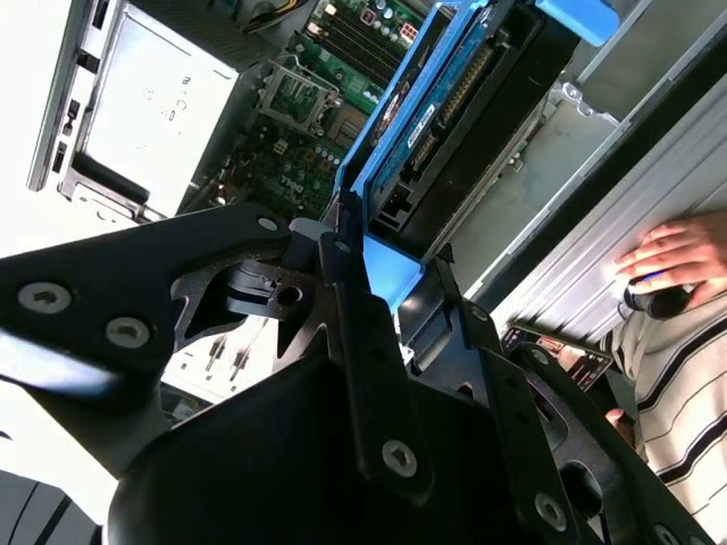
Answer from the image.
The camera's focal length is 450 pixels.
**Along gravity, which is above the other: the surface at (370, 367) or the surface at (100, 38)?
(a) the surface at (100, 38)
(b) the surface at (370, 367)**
b

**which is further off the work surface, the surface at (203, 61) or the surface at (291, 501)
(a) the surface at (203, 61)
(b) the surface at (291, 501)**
b

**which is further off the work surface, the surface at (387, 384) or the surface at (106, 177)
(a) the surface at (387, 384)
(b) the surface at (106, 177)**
a

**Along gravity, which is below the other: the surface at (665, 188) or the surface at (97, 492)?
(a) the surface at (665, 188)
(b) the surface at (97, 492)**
a

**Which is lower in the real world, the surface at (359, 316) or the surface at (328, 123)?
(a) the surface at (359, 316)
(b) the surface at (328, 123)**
b

